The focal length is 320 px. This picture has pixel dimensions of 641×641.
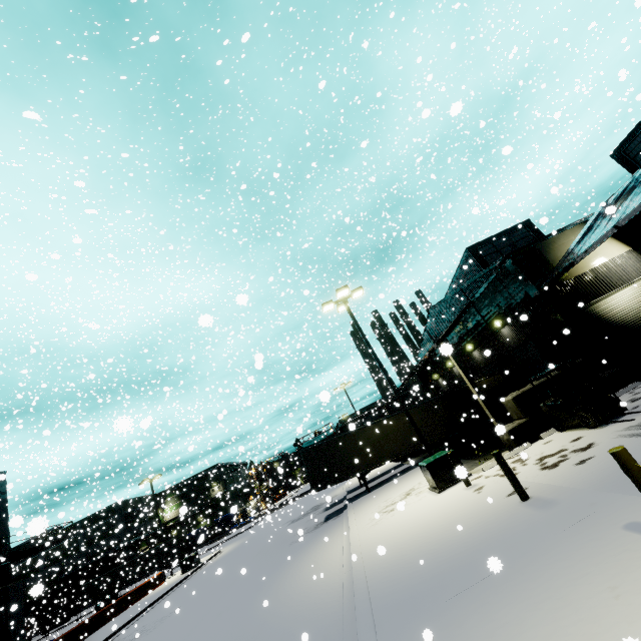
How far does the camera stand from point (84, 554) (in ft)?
207

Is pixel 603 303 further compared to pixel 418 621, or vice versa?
pixel 603 303

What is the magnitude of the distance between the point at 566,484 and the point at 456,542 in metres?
3.08

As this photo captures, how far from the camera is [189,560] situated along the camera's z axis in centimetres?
3047

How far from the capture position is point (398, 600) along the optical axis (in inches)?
242

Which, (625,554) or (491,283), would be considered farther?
(491,283)

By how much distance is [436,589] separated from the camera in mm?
5848

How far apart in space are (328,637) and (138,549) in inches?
3197

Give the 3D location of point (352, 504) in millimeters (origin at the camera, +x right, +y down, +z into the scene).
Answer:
(1946, 11334, 19766)

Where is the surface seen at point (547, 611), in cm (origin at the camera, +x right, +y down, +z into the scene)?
(286, 367, 404)

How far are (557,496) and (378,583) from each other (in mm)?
4424

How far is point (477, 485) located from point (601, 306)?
12335mm

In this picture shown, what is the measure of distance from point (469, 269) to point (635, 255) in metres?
8.26

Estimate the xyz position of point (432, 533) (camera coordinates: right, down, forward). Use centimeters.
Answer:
(299, 569, 857)

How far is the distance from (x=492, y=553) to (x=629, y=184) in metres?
17.9

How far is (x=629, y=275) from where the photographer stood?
16.7 meters

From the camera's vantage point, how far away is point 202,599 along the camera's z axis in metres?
16.5

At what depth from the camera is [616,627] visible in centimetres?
337

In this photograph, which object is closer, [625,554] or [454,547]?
[625,554]

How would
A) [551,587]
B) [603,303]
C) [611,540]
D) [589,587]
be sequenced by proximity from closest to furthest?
[589,587]
[551,587]
[611,540]
[603,303]

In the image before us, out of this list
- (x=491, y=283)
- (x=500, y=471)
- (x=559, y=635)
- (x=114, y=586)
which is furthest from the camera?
(x=114, y=586)

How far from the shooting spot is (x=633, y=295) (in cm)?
1644

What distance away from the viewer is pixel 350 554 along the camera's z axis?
36.5ft
